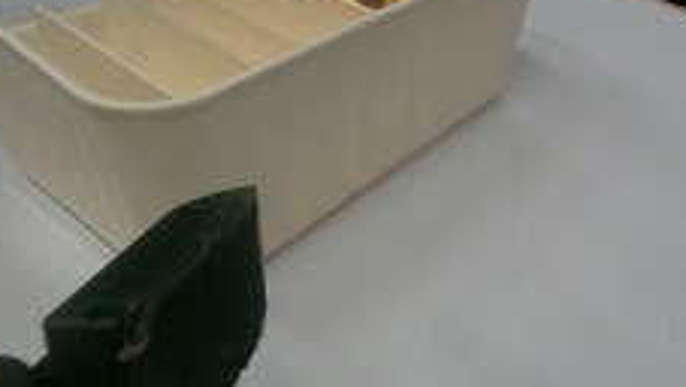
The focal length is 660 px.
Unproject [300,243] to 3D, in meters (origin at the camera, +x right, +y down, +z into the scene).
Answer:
(-0.016, 0.020, 0.276)

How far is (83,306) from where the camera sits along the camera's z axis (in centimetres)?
6.8

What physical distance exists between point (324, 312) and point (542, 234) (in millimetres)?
103

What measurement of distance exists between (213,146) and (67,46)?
12.4cm

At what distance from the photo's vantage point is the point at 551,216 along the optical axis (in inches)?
11.43

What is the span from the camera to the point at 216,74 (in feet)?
0.978

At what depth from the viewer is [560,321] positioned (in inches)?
9.63

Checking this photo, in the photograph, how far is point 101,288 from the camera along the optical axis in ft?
0.232

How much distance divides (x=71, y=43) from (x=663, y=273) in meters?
0.266

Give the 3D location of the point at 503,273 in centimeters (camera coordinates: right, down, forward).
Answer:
(6.6, 3.3, 26.4)

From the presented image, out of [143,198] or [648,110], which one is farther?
[648,110]

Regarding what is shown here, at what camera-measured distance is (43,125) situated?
0.233 meters

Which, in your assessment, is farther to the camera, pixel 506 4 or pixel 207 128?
pixel 506 4

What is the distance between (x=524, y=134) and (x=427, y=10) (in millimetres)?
117

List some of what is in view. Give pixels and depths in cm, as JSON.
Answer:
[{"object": "tray", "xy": [264, 122], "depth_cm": 21.5}]

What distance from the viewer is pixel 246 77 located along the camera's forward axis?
0.197m

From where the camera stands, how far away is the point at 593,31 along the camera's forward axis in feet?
1.419

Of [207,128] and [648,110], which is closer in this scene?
[207,128]
